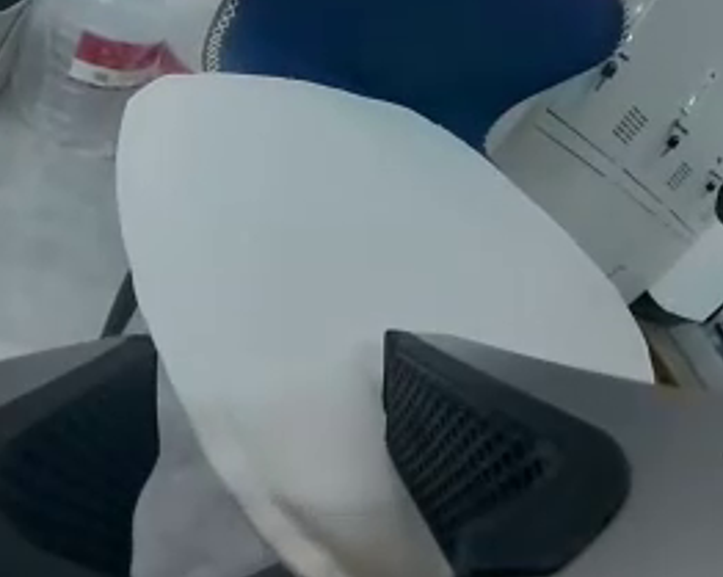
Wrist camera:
what depth is point [412, 4] at
Report lengths in centimetres. Just the number.
Answer: 33.4
what depth is point [553, 95] at
Report lengths in centimetres. Just the number.
Answer: 61.9
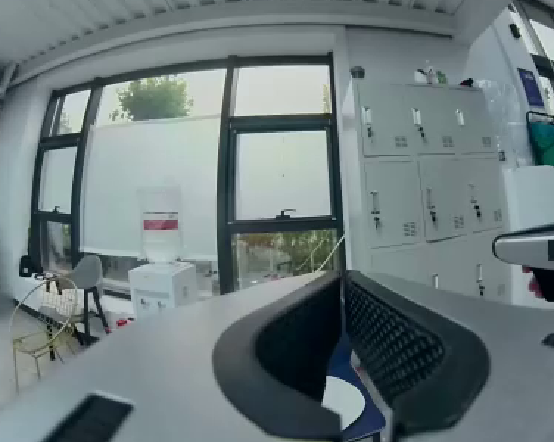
what depth is point [433, 207] at
Report lengths in centimetres. Just the number.
Answer: 100.2
what depth is point [523, 58] at
Report lengths in centimetres. Just the number.
Answer: 111.4
